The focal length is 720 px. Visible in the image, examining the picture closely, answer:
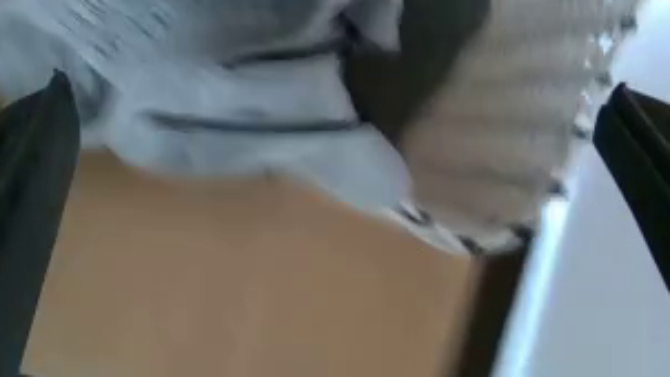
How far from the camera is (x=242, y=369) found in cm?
77.0

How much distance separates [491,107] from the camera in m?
0.487

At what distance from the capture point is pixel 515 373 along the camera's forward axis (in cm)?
84.5

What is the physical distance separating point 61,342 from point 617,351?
56.1 cm

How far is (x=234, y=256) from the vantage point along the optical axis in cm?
75.7

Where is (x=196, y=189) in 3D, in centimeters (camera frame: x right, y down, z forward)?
(-14.3, 0.1, 73.9)

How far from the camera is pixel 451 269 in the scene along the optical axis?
2.901 ft

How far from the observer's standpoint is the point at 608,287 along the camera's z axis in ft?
2.608

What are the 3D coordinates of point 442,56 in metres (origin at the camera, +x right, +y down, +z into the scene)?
(0.083, -0.102, 0.556)

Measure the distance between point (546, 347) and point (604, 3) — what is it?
48.1 cm

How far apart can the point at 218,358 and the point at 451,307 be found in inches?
11.53

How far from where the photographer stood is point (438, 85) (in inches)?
21.30

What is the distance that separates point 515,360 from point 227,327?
1.100 feet

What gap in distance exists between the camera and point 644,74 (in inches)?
33.10

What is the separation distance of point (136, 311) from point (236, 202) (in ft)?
0.488

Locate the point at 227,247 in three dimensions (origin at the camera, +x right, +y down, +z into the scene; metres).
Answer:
(-0.112, 0.061, 0.752)

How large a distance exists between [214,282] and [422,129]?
32.8 cm

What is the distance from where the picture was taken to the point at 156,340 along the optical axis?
727 millimetres
